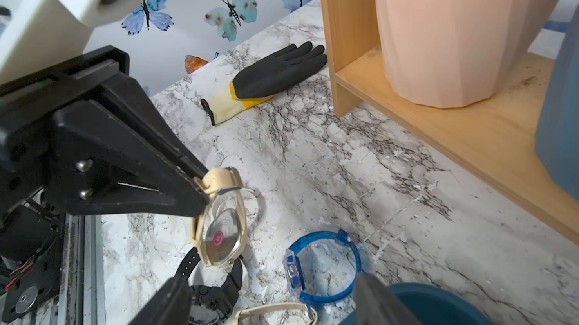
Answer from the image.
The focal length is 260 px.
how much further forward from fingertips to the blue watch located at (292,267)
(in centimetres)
11
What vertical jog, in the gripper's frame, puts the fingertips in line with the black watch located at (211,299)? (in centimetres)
down by 15
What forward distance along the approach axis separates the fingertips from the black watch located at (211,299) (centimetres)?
10
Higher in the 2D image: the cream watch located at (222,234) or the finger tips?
the cream watch located at (222,234)
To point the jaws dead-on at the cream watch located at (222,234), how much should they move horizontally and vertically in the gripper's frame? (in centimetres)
left by 2 and down by 2
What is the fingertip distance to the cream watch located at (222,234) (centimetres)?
6
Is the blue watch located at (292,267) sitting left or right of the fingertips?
right
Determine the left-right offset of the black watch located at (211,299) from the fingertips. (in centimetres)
left by 5
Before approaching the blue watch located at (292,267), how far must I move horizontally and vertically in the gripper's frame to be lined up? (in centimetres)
right by 3 and down by 12
